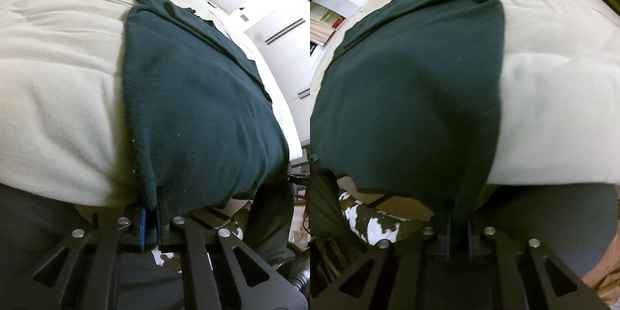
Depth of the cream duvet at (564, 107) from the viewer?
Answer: Close to 84 millimeters.
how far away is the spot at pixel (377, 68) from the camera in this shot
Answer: Somewhere near 97 millimeters.
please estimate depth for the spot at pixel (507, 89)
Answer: 89 millimeters.
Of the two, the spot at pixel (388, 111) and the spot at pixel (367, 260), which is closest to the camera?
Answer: Looks like the spot at pixel (367, 260).
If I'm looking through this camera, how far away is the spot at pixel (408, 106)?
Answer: It's roughly 100 millimeters from the lens.
